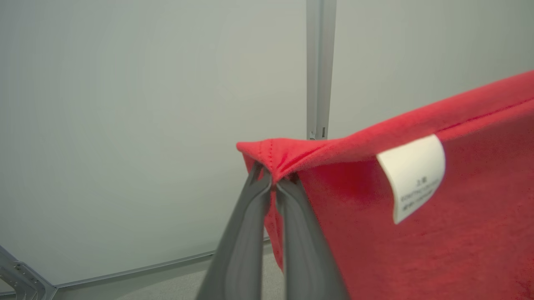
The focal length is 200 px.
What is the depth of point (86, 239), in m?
0.617
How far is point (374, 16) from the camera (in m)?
0.488
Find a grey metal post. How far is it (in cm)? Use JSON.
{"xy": [320, 62], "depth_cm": 51.8}
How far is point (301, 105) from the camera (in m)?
0.562
